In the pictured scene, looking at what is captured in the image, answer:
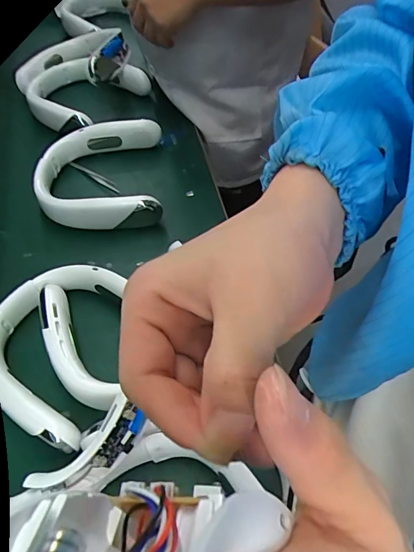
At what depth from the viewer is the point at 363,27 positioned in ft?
0.85

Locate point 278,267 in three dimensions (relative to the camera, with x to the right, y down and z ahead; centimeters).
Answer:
(2.5, -0.3, 14.6)

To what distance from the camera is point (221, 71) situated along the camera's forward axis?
2.347 ft

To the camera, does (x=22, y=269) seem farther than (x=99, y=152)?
No

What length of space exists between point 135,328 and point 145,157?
2.051 feet

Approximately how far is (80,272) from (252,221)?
1.374 ft

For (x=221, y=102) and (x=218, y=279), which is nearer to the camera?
(x=218, y=279)

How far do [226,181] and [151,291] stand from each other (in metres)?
0.75

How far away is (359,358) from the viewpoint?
221 millimetres

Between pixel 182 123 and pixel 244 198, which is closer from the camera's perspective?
pixel 182 123

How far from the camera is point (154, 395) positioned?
14.4cm

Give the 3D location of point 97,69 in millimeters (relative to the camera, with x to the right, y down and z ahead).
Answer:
(-186, -349, 716)

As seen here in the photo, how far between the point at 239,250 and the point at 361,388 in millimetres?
135

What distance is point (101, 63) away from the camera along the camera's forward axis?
71.4cm

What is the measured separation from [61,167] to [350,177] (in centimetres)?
61.3

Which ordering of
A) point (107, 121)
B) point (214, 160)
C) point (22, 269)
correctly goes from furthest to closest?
point (214, 160), point (107, 121), point (22, 269)

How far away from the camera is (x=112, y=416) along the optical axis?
374 millimetres

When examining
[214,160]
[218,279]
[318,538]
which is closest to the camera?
[318,538]

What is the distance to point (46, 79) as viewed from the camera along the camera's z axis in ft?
2.59

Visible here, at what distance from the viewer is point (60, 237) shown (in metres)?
0.63

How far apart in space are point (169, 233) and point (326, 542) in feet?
1.84

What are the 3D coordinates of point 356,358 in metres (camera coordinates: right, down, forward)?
(0.079, 0.044, 0.223)

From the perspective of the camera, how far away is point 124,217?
0.61 meters
